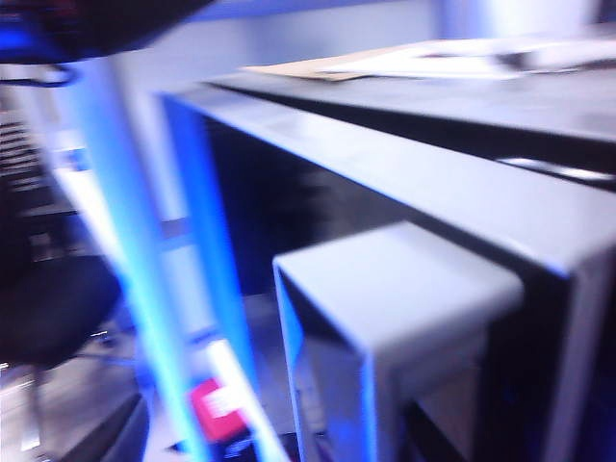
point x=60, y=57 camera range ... 251 millimeters
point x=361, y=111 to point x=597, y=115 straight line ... 97 millimeters
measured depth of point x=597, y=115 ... 149 millimeters
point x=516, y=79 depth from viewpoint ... 225 millimeters
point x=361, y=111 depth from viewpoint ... 210 millimeters
